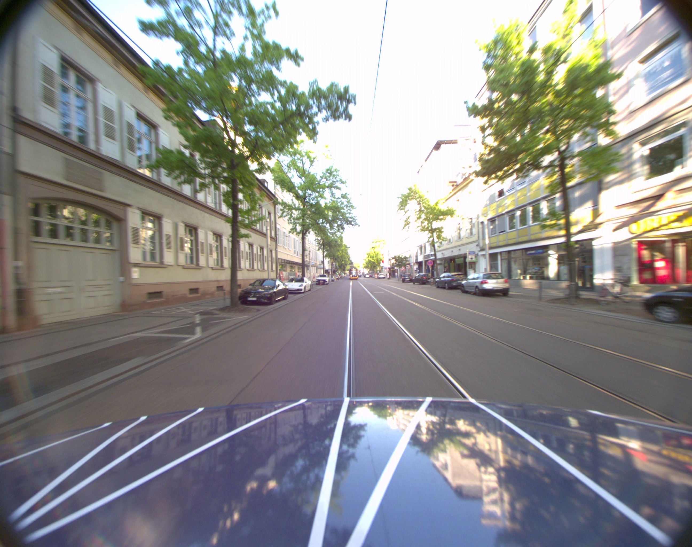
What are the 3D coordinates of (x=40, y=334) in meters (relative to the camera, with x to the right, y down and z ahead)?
(-8.95, 1.70, 7.07)

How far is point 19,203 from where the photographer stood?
7.00 meters

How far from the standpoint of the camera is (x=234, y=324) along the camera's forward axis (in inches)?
354

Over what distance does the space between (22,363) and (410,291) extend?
1967cm

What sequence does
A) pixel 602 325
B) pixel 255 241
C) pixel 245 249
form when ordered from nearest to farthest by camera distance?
pixel 602 325 → pixel 245 249 → pixel 255 241

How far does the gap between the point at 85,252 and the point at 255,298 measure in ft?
21.3

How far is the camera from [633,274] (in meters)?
11.8

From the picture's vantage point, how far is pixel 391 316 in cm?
932

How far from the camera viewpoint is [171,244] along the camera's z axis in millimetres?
12862

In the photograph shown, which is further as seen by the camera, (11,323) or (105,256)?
(105,256)

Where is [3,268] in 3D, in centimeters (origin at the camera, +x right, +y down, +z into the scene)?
(-934, -23, 661)

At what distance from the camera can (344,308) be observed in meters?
11.7

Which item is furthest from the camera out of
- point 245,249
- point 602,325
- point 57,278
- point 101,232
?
point 245,249

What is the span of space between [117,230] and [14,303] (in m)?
4.28

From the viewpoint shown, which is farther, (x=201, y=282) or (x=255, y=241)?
(x=255, y=241)

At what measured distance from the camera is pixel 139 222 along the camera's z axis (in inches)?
431

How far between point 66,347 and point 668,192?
21.6 metres

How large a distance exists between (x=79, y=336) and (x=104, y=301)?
11.1 ft

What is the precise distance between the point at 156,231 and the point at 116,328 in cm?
605

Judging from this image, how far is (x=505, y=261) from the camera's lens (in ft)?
72.5

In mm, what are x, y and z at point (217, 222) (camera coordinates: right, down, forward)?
(-9273, -3827, 17333)

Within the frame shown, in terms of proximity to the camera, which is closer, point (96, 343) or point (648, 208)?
point (96, 343)

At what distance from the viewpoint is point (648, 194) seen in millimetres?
10986
